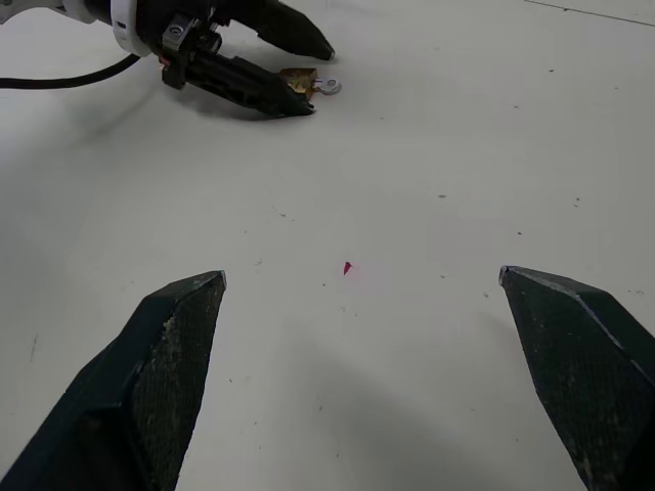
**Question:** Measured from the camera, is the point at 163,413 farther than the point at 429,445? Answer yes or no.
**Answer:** No.

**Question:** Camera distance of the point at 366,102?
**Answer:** I'd say 0.23 meters.

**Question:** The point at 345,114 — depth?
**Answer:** Maybe 0.23 meters.

